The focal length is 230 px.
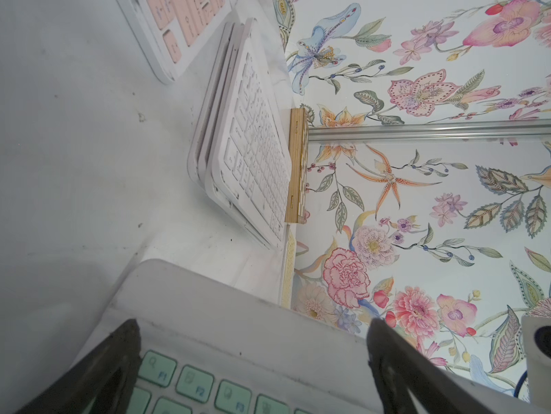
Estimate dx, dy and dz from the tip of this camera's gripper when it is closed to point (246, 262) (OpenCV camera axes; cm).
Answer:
(-2.9, 1.4, 18.6)

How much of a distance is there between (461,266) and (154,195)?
0.797 m

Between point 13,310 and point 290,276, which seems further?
point 290,276

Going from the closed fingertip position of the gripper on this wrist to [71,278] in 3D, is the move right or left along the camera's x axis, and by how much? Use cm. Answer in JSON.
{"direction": "left", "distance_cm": 7.1}

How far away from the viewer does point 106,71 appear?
0.091 metres

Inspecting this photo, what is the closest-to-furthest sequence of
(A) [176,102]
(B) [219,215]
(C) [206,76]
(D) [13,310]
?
(D) [13,310], (A) [176,102], (C) [206,76], (B) [219,215]

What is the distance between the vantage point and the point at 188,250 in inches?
6.34

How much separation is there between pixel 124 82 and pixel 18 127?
1.92 inches

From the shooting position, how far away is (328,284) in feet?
2.380

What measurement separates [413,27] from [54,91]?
563 mm

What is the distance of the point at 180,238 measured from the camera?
15.0 cm

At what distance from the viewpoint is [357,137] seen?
2.508 ft

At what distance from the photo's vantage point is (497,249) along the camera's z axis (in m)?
0.659

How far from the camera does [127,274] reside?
0.109 meters

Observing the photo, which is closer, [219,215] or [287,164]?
[219,215]

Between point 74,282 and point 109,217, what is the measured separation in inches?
1.08

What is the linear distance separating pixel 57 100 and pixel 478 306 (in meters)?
0.869

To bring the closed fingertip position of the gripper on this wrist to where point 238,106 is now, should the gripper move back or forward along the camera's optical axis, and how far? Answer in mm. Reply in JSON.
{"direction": "forward", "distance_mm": 77}

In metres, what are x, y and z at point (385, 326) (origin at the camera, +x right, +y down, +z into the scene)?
(0.041, 0.042, 0.091)

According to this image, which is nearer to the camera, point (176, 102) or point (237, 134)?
point (176, 102)

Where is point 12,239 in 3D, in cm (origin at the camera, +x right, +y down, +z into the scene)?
(-8.1, 1.0, 6.5)

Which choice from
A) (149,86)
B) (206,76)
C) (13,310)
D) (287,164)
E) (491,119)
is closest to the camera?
(13,310)

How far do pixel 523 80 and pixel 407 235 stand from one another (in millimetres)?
401

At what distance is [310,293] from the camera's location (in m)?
0.731

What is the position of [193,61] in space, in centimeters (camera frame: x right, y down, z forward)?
(-5.7, -9.4, 15.3)

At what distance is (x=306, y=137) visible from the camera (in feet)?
1.899

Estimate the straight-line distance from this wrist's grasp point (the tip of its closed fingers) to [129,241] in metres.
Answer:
0.073
